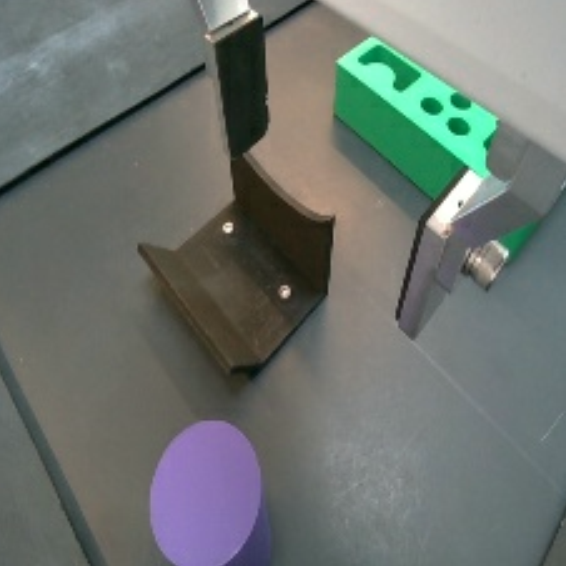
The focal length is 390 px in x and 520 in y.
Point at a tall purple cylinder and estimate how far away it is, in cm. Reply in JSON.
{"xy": [209, 519], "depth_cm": 17.0}
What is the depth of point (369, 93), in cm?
39.9
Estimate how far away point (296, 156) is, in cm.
42.2
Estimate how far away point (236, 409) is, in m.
0.30
